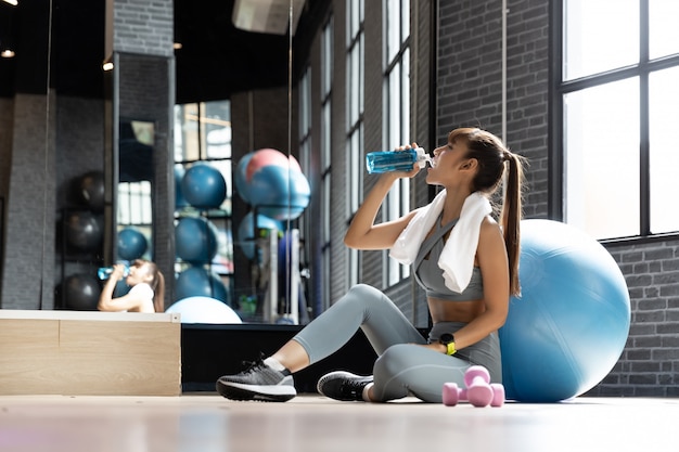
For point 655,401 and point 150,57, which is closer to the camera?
point 655,401

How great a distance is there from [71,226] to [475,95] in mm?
3026

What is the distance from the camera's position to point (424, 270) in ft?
11.8

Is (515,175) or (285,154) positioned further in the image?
(285,154)

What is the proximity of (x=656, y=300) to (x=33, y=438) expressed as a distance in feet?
18.5

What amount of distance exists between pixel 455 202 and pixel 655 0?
3.80 m

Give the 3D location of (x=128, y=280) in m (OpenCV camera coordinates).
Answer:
(-1.18, 0.30, 6.20)

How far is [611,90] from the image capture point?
6980mm

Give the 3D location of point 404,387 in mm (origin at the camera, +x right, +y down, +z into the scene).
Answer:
(193, 484, 3312)

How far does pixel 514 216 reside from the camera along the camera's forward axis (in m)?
3.62

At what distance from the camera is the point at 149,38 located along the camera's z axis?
6.42 m

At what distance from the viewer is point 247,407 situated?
276 cm

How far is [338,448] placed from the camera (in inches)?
48.6

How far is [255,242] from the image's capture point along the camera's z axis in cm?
657

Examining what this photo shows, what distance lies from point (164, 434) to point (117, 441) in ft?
0.60

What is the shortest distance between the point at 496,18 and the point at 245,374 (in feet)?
16.3

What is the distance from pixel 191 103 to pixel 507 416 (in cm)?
452

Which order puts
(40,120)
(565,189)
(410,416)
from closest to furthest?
(410,416) → (40,120) → (565,189)

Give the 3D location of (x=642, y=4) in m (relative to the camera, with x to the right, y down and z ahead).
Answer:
(1.87, -1.37, 6.84)

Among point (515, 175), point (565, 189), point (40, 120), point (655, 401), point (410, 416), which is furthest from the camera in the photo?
point (565, 189)

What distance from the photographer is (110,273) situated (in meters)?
6.18

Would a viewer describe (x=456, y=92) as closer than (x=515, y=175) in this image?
No

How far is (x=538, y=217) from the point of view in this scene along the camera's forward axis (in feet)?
23.5
